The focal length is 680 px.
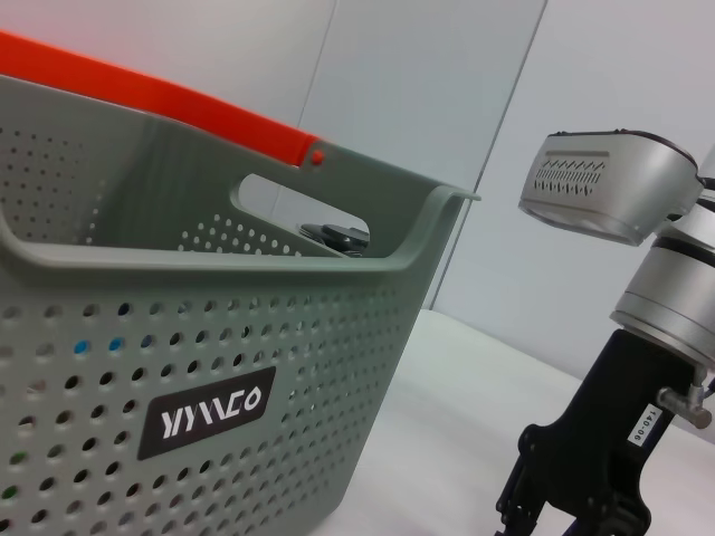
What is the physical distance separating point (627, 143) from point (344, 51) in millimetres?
369

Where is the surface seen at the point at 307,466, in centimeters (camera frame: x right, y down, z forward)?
(-1.9, 8.7, 30.8)

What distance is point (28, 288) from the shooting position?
0.157 metres

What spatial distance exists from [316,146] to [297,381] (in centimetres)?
20.0

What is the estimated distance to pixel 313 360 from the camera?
0.272m

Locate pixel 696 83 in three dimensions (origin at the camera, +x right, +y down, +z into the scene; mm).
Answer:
(403, -222, 801)

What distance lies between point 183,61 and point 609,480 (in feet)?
1.264

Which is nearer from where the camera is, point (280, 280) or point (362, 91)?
point (280, 280)

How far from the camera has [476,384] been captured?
0.702 m

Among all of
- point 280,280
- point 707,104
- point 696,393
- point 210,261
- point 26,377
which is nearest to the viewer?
point 26,377

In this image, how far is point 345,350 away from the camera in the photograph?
295 mm

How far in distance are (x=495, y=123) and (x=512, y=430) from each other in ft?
1.483

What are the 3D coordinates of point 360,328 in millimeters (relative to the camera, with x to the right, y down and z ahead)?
(4, 25, 299)

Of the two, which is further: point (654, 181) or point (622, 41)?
point (622, 41)

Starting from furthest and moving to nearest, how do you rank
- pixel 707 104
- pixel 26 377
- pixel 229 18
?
pixel 707 104 > pixel 229 18 > pixel 26 377

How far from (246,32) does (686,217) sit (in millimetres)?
349

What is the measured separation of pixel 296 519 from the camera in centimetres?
32.3

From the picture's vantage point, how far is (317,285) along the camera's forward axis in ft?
0.825

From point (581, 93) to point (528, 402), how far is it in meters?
0.408

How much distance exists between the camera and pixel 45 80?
0.399 metres

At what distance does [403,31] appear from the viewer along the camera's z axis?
2.247 ft

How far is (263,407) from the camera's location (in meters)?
0.254
